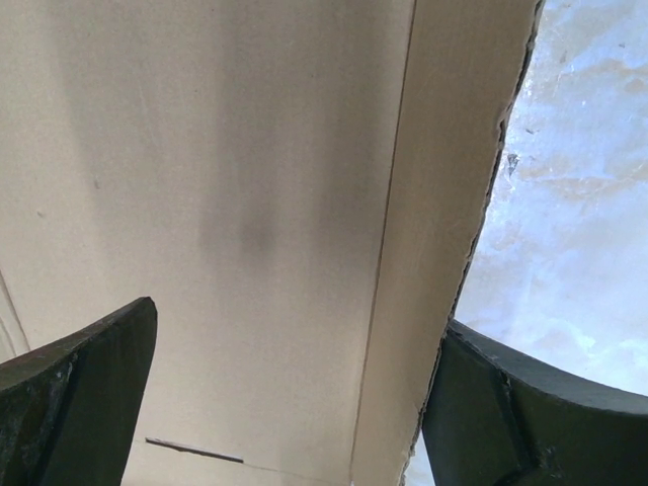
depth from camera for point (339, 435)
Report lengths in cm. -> 22.2 centimetres
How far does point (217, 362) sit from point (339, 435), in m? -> 0.073 metres
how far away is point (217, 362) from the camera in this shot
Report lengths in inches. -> 8.3 inches
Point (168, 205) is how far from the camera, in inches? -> 6.7 inches
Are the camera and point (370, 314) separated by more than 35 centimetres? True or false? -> False
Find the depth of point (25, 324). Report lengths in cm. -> 21.8 centimetres
